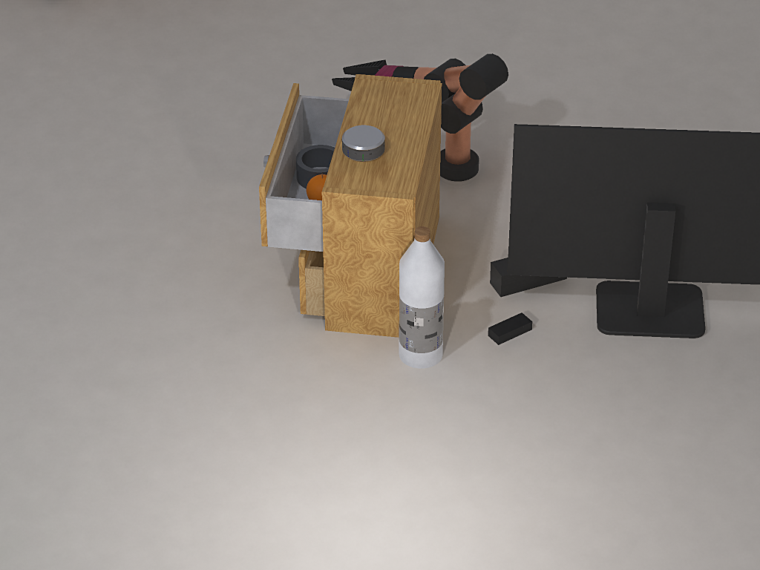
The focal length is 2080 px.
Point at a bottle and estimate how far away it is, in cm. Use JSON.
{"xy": [421, 303], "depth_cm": 405.1}
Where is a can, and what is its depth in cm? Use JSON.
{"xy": [363, 143], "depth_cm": 409.8}
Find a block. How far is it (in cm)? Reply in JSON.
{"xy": [510, 328], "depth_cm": 421.9}
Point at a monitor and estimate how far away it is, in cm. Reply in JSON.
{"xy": [637, 218], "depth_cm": 414.7}
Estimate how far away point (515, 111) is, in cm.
487.4
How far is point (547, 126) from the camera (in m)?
4.026
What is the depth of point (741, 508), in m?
3.845
